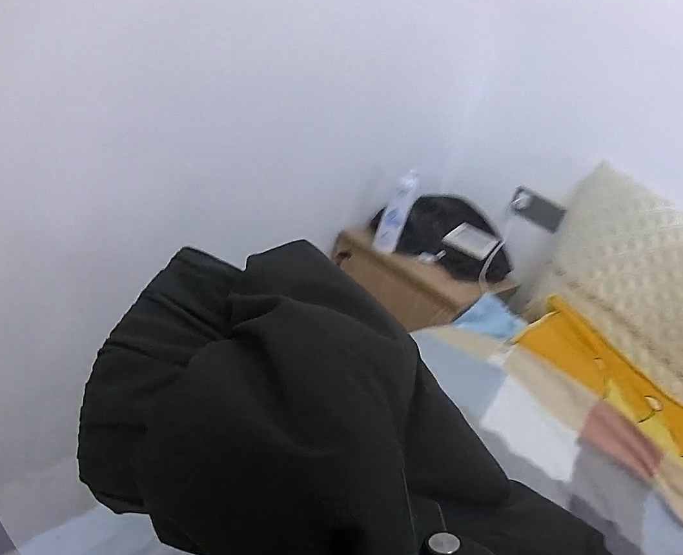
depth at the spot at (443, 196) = 130.9 centimeters
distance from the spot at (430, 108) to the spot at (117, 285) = 94.8 centimeters
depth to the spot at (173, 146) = 67.9 centimeters
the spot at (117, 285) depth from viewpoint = 72.7 centimeters
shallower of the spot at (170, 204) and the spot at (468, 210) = the spot at (170, 204)
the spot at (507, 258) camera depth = 119.6 centimeters
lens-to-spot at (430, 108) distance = 109.2 centimeters
